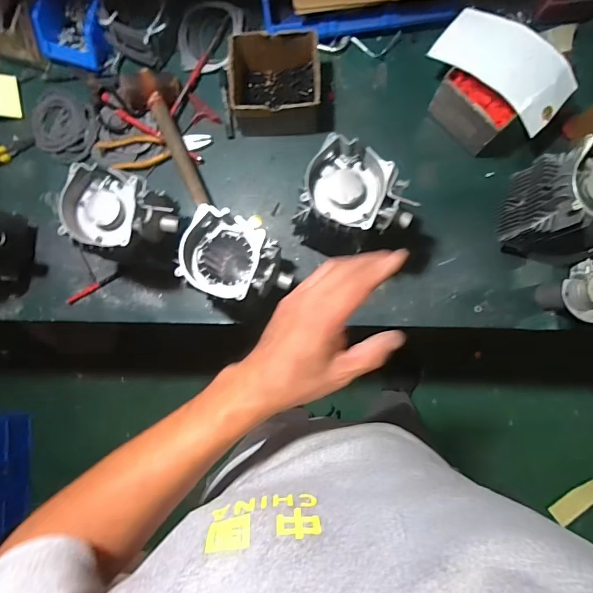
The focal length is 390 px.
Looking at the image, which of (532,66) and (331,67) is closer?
(532,66)

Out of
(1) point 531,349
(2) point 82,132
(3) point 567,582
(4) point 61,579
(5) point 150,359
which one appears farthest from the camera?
(5) point 150,359

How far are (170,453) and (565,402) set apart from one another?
4.843 feet

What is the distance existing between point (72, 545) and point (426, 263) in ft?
2.144

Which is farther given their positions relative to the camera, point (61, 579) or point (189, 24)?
point (189, 24)

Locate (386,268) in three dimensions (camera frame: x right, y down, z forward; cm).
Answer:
(7.3, -2.3, 32.2)

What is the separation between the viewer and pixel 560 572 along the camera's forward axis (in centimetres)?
21.2

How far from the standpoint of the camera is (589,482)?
4.371 ft

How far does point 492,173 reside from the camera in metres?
0.741

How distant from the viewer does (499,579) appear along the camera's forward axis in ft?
0.665

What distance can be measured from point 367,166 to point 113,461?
1.599 ft

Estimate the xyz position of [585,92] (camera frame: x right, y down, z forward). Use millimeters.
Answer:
(567, -399, 790)

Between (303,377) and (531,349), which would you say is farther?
(531,349)

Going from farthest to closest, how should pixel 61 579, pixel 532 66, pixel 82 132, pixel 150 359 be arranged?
pixel 150 359, pixel 82 132, pixel 532 66, pixel 61 579

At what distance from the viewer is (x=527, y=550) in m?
0.221

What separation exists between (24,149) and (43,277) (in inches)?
10.18

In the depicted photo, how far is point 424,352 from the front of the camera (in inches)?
55.66

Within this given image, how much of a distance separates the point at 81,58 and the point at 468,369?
1.418m

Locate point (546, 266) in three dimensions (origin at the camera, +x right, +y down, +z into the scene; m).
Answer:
(0.456, -0.053, 0.724)

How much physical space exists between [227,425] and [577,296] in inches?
22.55

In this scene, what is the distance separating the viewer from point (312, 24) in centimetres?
73.3

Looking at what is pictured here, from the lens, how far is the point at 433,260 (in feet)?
2.410

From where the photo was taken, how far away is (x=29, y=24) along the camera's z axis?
712mm
